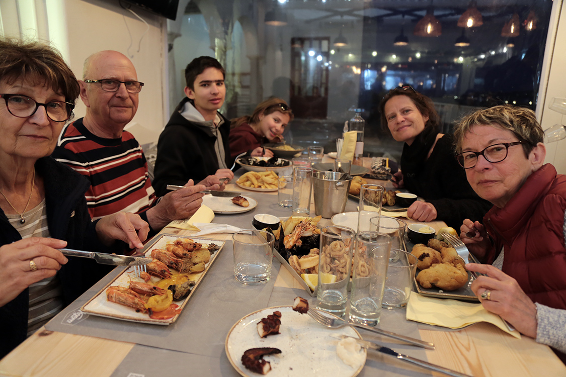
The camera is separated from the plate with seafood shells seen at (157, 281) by 0.72 m.
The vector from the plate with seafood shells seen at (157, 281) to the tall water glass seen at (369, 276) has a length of 0.35 m.
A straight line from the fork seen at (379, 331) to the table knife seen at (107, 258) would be 0.44 m long.
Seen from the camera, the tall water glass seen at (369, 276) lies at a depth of 0.64 m.
